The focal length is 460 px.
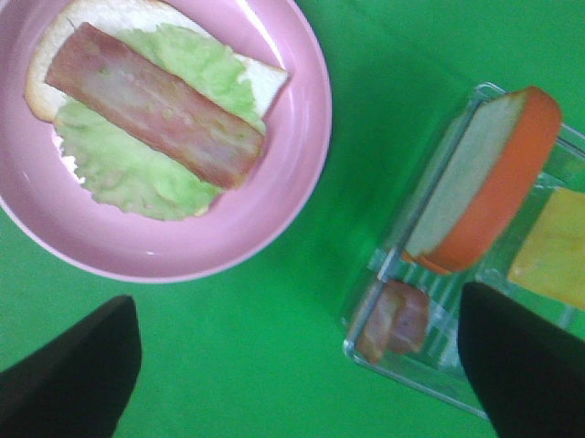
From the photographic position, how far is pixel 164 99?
0.272 metres

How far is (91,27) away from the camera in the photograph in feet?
0.854

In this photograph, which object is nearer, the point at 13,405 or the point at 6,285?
the point at 13,405

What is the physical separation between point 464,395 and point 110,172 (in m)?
0.299

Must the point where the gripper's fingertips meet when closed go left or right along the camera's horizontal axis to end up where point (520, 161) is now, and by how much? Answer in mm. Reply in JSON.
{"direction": "right", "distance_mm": 97}

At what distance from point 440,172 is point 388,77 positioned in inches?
3.42

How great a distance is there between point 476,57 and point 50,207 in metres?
0.304

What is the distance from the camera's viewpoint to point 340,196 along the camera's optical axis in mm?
326

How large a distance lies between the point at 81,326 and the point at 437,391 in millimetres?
266

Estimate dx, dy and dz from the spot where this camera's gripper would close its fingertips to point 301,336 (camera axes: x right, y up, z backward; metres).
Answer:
(0.006, -0.066, -0.210)

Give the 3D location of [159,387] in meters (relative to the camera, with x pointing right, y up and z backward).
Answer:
(-0.091, -0.127, -0.316)

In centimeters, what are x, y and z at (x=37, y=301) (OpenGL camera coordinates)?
(-16.4, -6.4, -29.7)

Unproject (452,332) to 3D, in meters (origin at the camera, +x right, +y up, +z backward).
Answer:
(0.120, -0.098, -0.346)

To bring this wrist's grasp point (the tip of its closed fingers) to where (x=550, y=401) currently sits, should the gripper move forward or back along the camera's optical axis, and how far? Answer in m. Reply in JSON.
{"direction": "back", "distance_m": 0.037}

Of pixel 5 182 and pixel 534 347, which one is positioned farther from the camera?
pixel 5 182

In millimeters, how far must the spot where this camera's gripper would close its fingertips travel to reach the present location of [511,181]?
126

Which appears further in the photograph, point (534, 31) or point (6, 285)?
point (534, 31)

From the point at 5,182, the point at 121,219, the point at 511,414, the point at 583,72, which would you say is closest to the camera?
the point at 511,414

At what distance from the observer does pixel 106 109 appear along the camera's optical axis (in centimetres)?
26.6

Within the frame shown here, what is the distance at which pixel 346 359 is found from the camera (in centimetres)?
33.9

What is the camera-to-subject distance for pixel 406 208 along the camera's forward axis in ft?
1.078

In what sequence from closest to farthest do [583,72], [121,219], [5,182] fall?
[5,182]
[121,219]
[583,72]

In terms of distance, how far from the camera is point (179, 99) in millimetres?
274

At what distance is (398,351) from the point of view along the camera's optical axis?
33.2cm

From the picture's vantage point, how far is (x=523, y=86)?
34.3cm

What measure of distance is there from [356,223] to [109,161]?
0.558 ft

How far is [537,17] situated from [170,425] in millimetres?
393
